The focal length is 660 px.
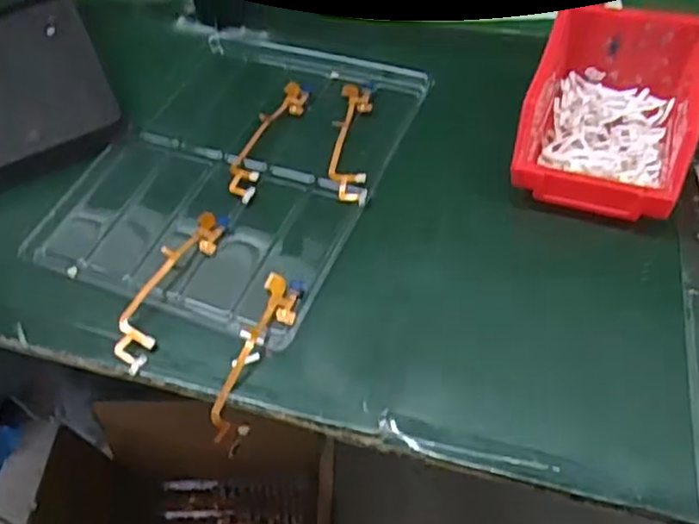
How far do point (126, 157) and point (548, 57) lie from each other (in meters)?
0.34

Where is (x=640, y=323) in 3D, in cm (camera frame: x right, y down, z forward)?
(18.0, 3.8, 40.7)

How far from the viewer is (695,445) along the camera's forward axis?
35.7 centimetres

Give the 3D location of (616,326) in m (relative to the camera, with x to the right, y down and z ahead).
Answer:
(0.166, 0.040, 0.408)

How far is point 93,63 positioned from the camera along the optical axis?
61.2 cm

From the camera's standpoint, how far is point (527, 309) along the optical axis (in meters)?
0.42

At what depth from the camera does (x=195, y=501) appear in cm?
97.8

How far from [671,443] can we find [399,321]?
16.7 cm

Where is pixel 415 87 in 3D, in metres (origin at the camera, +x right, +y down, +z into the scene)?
(0.056, -0.149, 0.561)

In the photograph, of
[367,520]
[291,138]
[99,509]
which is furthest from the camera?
[367,520]

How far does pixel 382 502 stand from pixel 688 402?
0.76 m

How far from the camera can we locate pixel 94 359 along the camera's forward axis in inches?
16.87

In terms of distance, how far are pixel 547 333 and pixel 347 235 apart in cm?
15.3

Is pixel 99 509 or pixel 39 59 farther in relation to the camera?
pixel 99 509

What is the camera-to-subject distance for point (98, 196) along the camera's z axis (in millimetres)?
518

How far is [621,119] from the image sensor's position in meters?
0.51

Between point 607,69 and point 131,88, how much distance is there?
15.91 inches

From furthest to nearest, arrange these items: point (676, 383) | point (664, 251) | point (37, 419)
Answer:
point (37, 419), point (664, 251), point (676, 383)

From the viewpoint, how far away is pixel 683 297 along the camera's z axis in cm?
41.2

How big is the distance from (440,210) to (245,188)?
0.15 metres

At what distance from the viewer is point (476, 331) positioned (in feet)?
1.34

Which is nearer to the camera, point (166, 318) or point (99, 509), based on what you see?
point (166, 318)

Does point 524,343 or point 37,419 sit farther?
point 37,419
